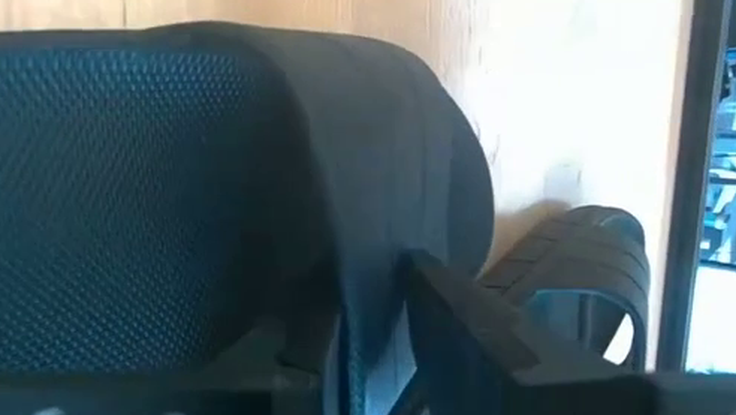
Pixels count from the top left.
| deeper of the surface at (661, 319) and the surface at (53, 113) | The surface at (661, 319). |
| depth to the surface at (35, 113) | 8 cm. |
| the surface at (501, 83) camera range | 23 cm. |
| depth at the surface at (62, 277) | 8 cm. |
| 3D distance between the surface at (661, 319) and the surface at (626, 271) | 28 cm. |
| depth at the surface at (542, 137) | 27 cm. |
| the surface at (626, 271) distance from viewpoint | 24 cm. |
